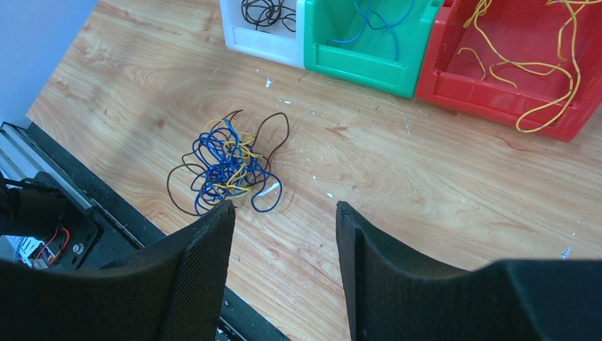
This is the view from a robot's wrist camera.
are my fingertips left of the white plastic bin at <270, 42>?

No

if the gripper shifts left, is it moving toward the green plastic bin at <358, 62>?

No

